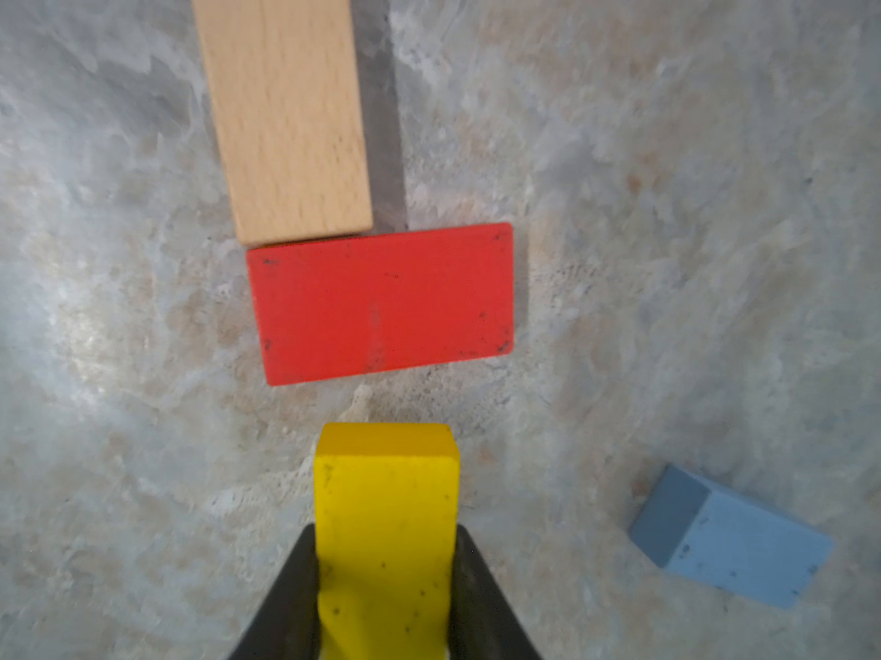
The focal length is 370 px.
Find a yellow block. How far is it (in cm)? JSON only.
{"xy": [388, 468], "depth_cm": 7.5}
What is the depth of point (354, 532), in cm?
7.7
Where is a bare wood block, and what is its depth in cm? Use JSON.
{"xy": [276, 47], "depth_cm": 7.3}
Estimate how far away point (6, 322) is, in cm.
8.9
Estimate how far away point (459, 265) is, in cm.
8.7
